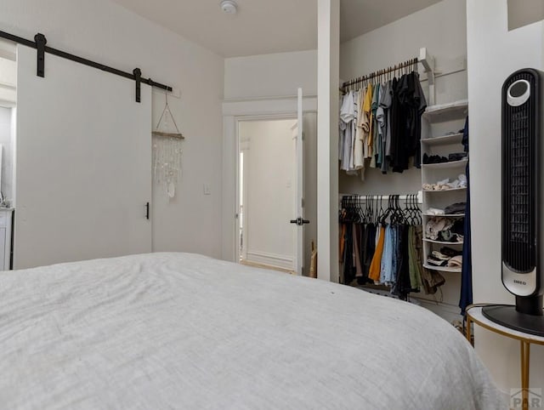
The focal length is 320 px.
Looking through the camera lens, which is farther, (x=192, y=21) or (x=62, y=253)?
(x=192, y=21)

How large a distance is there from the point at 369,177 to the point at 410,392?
2.59 metres

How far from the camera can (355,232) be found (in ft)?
8.65

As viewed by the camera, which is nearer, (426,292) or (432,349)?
(432,349)

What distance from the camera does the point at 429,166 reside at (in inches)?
91.5

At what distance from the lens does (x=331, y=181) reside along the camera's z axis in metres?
2.29

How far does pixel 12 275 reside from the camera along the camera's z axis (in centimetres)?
110

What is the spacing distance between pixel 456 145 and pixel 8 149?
4.31m

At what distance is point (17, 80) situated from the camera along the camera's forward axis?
2.13 meters

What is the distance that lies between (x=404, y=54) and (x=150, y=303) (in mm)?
2903

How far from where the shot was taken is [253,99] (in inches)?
136

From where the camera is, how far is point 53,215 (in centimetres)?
230

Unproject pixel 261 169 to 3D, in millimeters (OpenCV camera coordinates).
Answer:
(-169, -560, 5094)

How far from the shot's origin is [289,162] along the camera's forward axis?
4.74 meters

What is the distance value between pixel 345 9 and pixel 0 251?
10.6 ft

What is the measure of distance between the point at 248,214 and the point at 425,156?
10.9 feet

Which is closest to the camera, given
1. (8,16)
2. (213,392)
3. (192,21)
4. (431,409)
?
(213,392)

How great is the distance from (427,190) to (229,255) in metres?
2.11

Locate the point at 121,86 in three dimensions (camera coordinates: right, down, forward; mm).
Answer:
(-1249, -987, 2672)

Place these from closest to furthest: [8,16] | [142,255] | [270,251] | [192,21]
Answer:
[142,255] < [8,16] < [192,21] < [270,251]

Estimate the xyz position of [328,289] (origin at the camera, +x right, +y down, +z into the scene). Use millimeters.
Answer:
(181, 270, 1025)

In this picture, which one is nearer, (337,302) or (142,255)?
(337,302)

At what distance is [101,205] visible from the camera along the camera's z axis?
255 centimetres
